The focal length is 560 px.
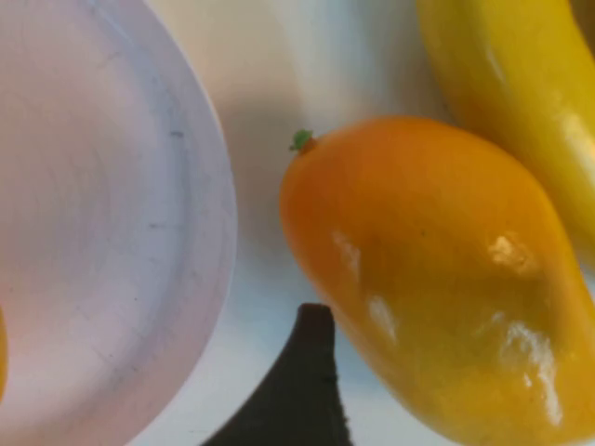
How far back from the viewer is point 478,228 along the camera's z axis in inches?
4.60

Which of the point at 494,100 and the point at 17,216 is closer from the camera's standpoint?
the point at 494,100

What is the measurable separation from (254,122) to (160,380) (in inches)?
3.54

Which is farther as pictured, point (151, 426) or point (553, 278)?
point (151, 426)

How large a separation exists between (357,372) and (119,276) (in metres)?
0.084

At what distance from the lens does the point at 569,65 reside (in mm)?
138

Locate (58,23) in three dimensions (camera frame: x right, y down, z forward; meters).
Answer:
(-0.066, -0.058, 0.159)

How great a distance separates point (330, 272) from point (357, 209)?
1.7cm

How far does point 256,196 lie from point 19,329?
0.086 metres

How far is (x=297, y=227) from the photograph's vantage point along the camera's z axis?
0.447ft

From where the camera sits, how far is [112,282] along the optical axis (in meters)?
0.177

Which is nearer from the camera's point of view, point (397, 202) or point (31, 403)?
point (397, 202)

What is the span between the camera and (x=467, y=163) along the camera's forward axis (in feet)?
0.404

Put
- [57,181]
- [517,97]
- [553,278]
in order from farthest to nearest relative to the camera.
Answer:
1. [57,181]
2. [517,97]
3. [553,278]

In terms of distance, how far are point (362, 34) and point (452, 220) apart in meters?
0.078

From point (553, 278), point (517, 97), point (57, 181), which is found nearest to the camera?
point (553, 278)

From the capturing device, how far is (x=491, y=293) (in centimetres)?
11.6

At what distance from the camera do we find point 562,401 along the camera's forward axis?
0.119 m

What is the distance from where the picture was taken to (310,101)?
172 millimetres

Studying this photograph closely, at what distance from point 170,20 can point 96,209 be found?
0.060 metres

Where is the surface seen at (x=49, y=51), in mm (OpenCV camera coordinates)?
(-70, -51, 161)

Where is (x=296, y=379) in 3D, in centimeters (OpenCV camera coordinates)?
(0.0, 2.2, 8.3)

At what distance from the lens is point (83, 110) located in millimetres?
165
